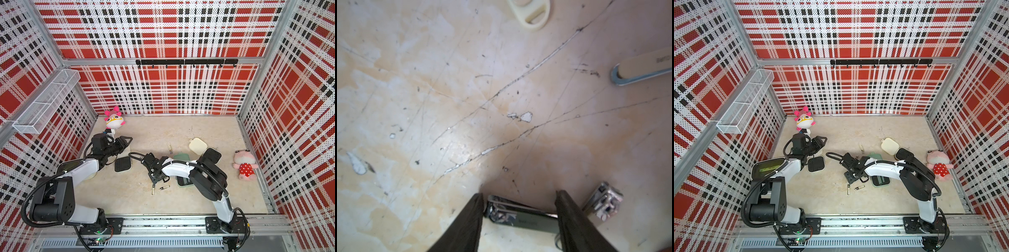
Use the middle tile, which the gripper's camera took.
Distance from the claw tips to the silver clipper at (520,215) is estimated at 0.6 centimeters.
